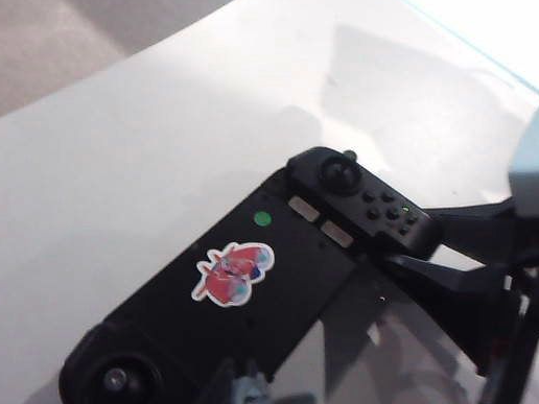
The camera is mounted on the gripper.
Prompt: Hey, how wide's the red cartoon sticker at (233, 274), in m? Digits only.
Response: 0.04

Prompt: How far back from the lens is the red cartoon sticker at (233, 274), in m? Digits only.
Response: 0.27

